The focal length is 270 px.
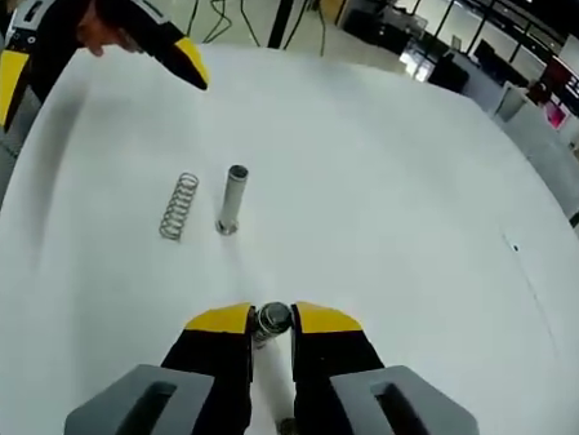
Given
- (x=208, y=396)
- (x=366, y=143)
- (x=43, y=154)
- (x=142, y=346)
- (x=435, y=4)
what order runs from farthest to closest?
(x=435, y=4) > (x=366, y=143) > (x=43, y=154) > (x=142, y=346) > (x=208, y=396)

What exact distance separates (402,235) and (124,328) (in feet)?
0.793

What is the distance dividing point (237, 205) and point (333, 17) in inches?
187.76

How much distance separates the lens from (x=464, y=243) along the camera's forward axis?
0.275 meters

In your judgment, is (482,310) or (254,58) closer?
(482,310)

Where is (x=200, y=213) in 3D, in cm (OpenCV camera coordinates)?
(-6.6, -0.2, 19.8)

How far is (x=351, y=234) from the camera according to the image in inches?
9.07

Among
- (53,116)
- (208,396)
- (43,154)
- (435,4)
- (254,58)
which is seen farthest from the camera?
(435,4)

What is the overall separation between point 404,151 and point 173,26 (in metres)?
0.320

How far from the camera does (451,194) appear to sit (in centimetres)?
32.9

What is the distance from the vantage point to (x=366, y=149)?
32.0 cm

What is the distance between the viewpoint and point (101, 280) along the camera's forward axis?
0.465 feet

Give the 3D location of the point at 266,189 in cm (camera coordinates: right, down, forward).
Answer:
(-2.0, -2.4, 23.2)

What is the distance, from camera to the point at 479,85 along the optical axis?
2.924 metres

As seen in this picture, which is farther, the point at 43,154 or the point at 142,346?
the point at 43,154

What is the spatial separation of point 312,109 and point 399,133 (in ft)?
0.471

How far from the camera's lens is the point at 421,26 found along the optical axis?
357.5 cm

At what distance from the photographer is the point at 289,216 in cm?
22.2

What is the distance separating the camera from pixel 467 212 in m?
0.316

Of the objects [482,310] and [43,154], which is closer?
[43,154]

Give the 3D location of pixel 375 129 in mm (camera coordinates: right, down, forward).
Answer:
(125, -121, 361)

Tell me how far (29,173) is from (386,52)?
489.4 centimetres

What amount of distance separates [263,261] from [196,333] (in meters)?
0.110
